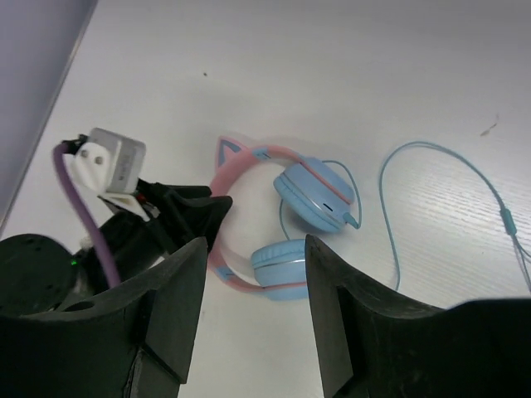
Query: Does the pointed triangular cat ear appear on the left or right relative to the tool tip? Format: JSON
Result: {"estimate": "left"}
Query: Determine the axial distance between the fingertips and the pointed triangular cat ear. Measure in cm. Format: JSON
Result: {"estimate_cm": 25.4}
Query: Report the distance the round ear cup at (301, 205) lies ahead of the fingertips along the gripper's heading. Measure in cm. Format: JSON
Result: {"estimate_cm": 11.6}
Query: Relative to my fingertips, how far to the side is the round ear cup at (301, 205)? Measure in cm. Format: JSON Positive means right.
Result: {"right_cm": 3.8}
